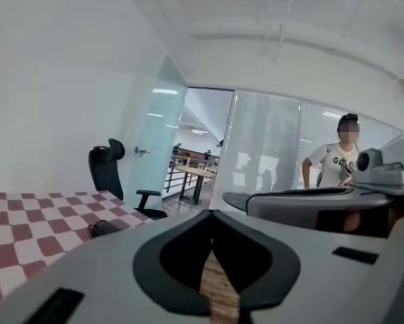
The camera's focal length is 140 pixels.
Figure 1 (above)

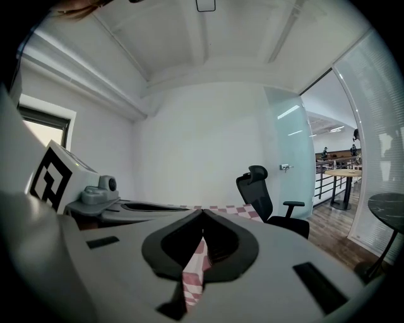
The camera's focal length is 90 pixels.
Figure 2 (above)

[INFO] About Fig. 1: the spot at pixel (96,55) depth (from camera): 0.81m
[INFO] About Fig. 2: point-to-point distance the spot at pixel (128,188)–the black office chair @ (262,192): 1.94m
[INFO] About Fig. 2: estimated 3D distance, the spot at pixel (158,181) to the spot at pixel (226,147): 1.15m
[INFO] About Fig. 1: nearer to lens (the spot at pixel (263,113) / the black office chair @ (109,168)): The black office chair @ (109,168)
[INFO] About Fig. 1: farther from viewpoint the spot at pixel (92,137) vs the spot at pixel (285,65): The spot at pixel (285,65)
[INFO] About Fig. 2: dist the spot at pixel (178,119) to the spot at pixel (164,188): 1.10m
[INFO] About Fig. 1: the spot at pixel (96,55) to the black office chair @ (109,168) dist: 0.99m
